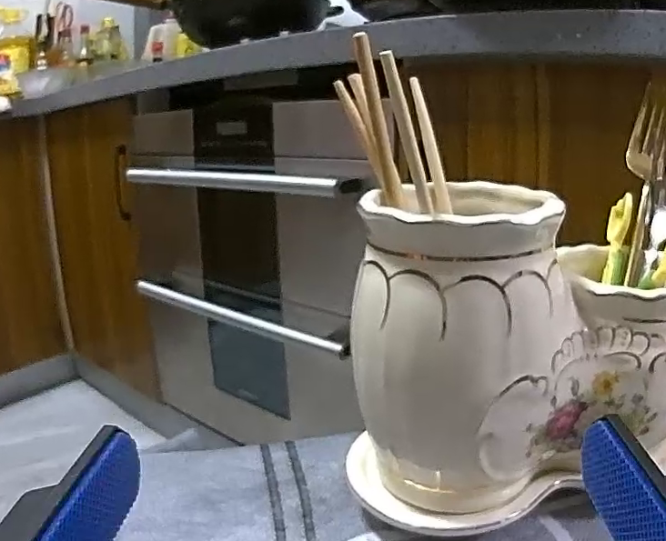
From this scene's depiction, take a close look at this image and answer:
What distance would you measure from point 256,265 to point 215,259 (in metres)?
0.100

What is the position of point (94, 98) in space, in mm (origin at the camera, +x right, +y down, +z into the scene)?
(-482, -343, 1016)

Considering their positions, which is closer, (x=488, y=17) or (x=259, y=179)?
(x=488, y=17)

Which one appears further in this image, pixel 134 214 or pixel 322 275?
pixel 134 214

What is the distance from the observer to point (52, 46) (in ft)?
5.003

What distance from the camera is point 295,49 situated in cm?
66.1

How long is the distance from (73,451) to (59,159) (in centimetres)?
69.1

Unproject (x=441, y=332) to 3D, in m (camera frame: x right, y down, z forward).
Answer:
(0.039, 0.022, 0.197)

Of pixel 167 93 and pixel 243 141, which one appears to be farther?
pixel 167 93

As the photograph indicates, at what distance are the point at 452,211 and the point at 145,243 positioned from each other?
888 mm

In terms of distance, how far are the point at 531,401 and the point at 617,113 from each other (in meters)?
0.380

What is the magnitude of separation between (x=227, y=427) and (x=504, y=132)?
0.738 meters

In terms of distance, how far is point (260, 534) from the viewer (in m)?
0.242

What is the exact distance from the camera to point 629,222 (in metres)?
0.270

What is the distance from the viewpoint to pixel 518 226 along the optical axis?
189mm

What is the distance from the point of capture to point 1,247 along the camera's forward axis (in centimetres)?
123.7

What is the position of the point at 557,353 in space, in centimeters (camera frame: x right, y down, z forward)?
(8.7, 3.2, 20.5)

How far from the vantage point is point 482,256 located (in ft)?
0.633

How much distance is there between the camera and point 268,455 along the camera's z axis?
0.303m

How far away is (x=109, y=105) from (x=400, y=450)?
1.021 metres

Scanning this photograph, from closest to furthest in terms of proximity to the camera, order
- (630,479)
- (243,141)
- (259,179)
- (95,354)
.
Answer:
(630,479)
(259,179)
(243,141)
(95,354)

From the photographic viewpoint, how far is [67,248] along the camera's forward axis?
130.1 centimetres

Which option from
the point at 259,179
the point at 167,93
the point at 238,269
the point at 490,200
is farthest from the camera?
the point at 167,93
